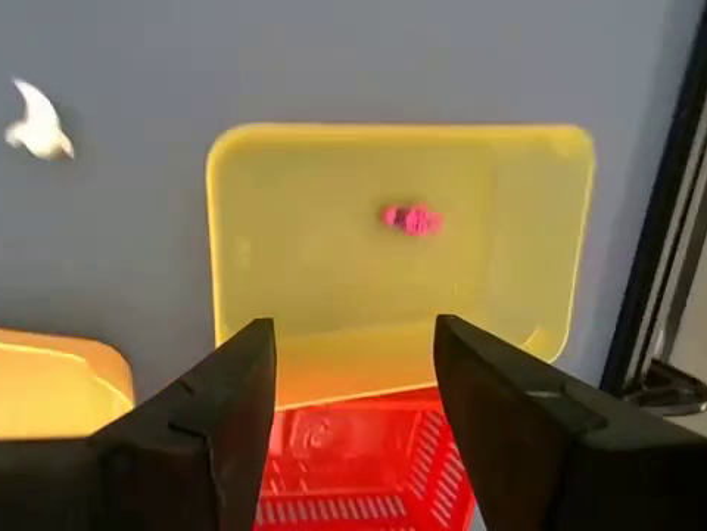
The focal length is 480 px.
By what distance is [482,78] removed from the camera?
0.284m

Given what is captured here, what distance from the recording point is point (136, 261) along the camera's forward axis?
24.1 centimetres

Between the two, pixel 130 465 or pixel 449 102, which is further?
pixel 449 102

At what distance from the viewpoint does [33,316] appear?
0.751 feet

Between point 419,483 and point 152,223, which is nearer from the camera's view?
point 152,223

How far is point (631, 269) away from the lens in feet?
1.190

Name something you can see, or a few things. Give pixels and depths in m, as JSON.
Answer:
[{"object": "yellow tray", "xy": [530, 236], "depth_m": 0.279}]

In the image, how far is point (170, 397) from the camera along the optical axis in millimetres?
66

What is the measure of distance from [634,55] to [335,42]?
0.197 m

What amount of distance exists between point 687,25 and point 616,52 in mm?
54

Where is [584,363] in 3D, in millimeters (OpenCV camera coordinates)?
(169, 72, 371)

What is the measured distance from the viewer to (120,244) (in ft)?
0.773

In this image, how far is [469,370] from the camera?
8.9 centimetres

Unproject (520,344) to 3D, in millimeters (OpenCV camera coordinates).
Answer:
(94, 45, 284)

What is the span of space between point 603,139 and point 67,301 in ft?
1.102

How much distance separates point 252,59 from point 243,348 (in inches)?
7.67

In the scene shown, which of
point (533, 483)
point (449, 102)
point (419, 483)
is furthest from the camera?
point (419, 483)

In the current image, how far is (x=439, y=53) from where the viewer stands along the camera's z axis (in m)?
0.271
